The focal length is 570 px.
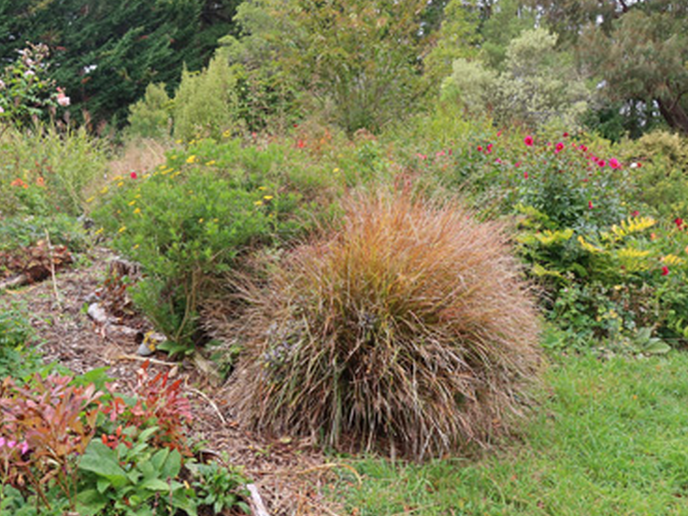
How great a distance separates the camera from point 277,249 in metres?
3.18

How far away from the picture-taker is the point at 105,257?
4.31 m

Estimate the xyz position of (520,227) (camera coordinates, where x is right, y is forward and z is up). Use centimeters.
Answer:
(137, 470, 24)

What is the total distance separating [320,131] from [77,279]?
3910 millimetres

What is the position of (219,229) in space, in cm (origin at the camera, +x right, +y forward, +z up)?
(-67, 299, 15)

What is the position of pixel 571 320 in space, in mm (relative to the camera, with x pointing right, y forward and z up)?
(1531, 4089, -430)

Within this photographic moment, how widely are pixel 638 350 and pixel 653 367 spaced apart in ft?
0.96

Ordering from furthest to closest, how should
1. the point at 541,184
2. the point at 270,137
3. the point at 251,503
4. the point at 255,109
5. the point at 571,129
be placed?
the point at 571,129 → the point at 255,109 → the point at 270,137 → the point at 541,184 → the point at 251,503

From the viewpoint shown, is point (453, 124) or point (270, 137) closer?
point (270, 137)

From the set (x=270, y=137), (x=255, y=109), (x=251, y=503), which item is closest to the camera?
(x=251, y=503)

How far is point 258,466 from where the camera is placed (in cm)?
225

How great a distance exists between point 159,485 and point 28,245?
308cm

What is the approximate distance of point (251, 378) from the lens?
266cm

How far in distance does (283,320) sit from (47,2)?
1620 cm

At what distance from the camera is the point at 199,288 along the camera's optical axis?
3.05 meters

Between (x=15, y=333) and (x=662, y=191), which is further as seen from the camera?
(x=662, y=191)

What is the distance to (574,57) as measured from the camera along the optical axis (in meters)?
18.8

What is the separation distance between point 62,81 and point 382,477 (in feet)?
53.1

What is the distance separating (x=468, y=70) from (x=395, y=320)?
45.8ft

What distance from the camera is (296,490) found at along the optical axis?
215cm

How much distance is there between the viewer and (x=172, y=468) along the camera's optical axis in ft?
5.95

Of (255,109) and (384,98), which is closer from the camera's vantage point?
(384,98)

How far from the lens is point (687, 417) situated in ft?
10.1
